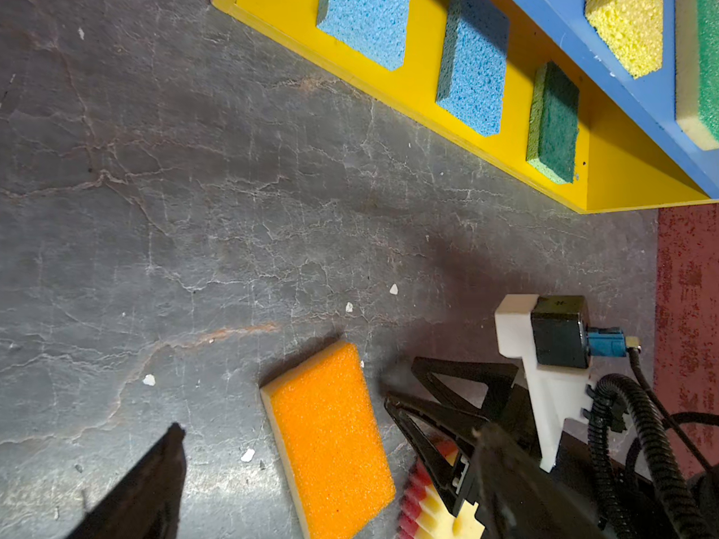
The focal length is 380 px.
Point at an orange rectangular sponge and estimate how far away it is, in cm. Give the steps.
Location: (328, 452)
Endpoints: (305, 360), (357, 532)
Span in the image = sqrt((357 - 305)^2 + (532 - 360)^2) = 180 px
Real span ≈ 12.2 cm
Distance from the camera = focal length * real span / span in the image = 380 * 12.2 / 180 = 25.8 cm
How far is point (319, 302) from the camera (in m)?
0.28
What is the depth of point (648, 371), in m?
0.62
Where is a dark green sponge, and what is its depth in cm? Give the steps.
Location: (554, 124)
Endpoints: (548, 179), (559, 67)
Span in the image = sqrt((559 - 548)^2 + (179 - 67)^2) = 113 px
Real span ≈ 12.3 cm
Distance from the camera = focal length * real span / span in the image = 380 * 12.3 / 113 = 41.4 cm
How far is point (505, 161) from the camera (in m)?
0.41
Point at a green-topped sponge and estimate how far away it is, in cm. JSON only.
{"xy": [706, 65], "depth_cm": 30.2}
